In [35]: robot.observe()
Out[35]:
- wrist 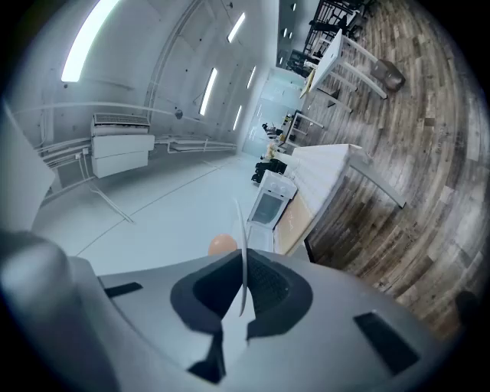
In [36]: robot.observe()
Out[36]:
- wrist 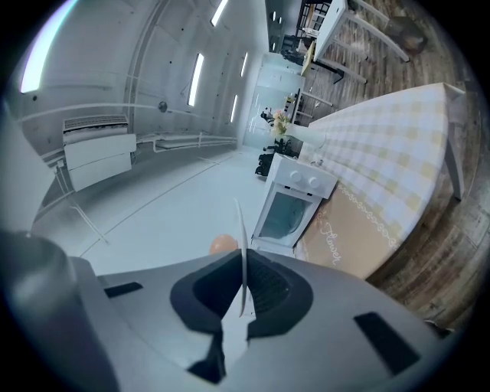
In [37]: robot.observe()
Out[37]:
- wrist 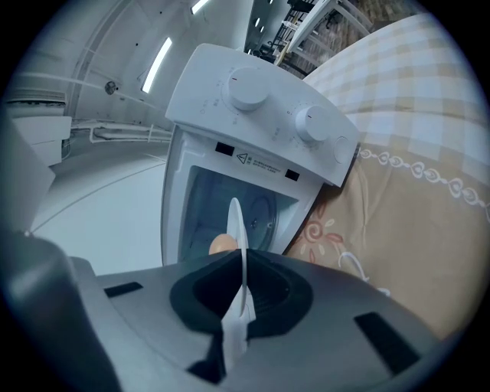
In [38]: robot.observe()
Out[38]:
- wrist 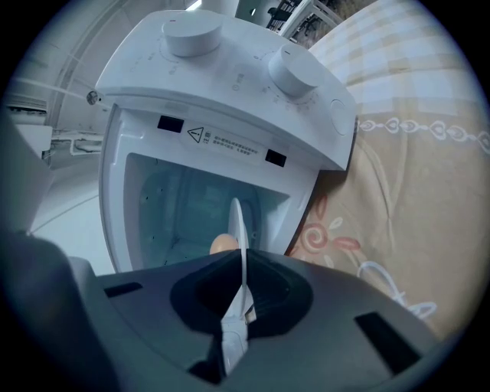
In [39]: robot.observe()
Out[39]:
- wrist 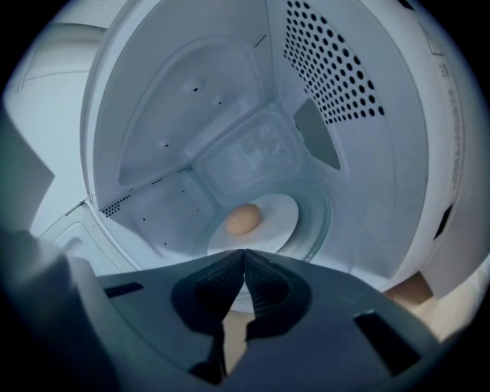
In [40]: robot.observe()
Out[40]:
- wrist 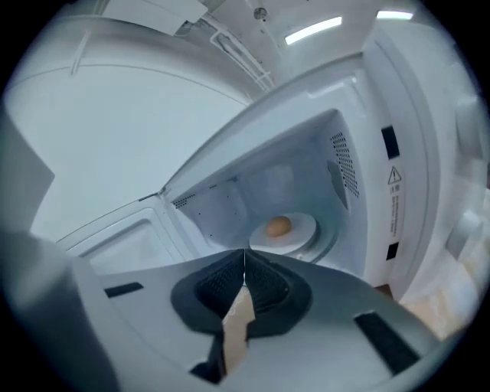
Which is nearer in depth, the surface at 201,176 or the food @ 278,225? The surface at 201,176.
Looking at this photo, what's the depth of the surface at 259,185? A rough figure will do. 38cm.
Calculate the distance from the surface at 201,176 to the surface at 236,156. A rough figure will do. 6cm.
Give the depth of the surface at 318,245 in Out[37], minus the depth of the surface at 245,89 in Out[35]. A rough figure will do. -404cm.
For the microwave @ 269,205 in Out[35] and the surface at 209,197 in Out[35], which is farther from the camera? The surface at 209,197 in Out[35].
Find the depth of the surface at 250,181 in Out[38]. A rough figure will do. 11cm.
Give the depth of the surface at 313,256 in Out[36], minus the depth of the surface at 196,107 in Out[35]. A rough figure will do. -262cm.
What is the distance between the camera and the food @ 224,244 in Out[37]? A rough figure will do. 14cm.
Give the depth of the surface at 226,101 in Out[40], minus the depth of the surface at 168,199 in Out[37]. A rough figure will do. 112cm.
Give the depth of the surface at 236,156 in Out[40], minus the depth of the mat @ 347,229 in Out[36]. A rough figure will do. -17cm.
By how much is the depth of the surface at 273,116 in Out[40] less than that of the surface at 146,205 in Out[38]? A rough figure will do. 10cm.
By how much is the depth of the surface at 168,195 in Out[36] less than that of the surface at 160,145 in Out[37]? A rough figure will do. 175cm.
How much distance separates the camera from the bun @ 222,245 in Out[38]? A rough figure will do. 14cm.
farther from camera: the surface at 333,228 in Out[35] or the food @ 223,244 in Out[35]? The surface at 333,228 in Out[35].
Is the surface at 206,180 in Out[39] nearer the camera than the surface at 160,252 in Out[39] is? No.
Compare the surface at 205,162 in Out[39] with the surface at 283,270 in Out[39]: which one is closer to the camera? The surface at 283,270 in Out[39].
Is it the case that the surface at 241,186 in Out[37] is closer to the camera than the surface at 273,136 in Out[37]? No.
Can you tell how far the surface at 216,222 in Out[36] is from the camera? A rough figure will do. 110cm.
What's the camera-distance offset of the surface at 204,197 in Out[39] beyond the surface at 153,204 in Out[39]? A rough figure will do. 13cm.
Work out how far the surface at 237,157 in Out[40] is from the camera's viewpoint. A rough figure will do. 11cm.
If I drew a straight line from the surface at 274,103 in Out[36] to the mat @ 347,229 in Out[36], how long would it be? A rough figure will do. 556cm.
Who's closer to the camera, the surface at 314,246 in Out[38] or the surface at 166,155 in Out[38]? The surface at 166,155 in Out[38].
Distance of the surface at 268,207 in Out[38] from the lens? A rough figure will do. 16cm.
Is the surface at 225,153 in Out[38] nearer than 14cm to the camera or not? Yes.
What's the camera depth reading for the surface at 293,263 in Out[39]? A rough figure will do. 7cm.
